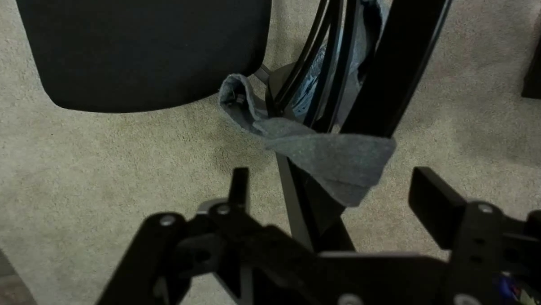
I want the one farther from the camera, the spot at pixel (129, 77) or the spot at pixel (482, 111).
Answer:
The spot at pixel (482, 111)
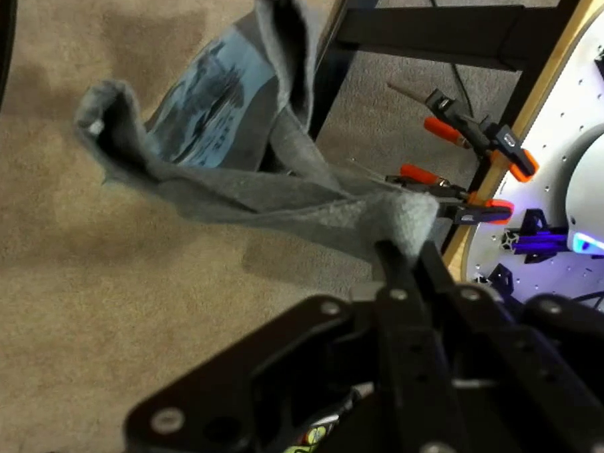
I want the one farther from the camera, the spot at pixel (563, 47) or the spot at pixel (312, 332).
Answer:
The spot at pixel (563, 47)
